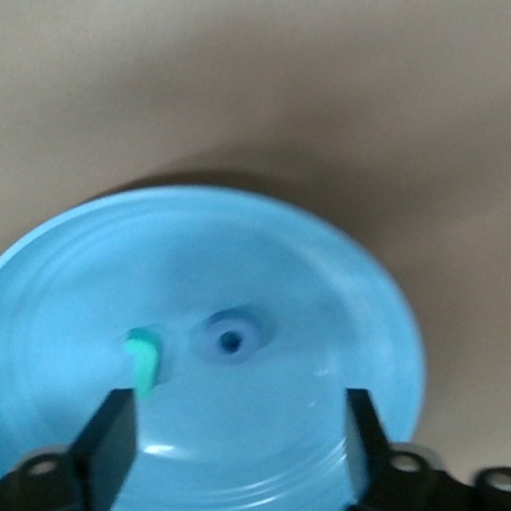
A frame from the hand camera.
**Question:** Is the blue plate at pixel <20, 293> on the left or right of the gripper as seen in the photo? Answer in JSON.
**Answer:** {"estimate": "left"}

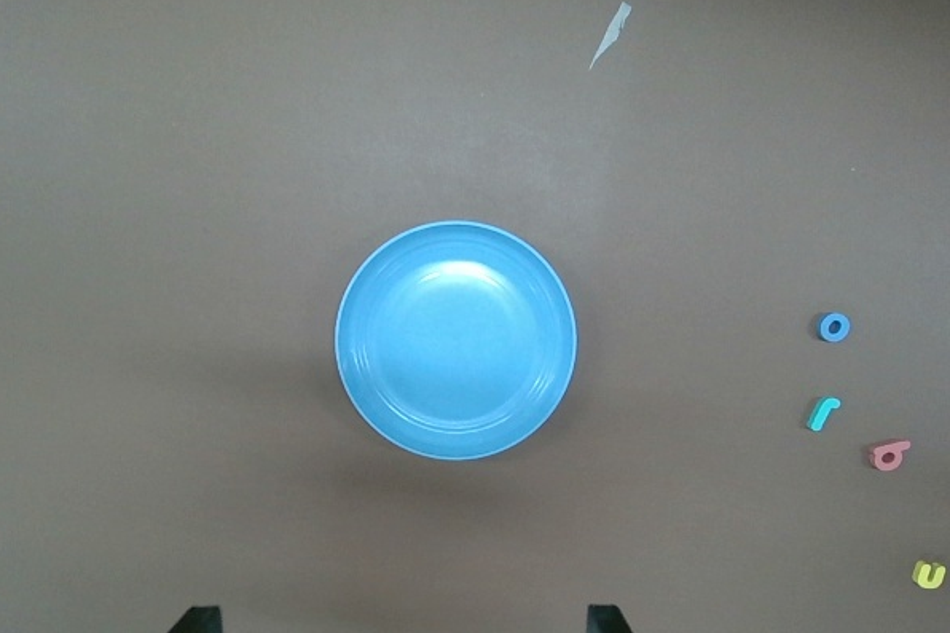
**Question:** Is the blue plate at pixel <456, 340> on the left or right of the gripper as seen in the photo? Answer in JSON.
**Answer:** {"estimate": "right"}

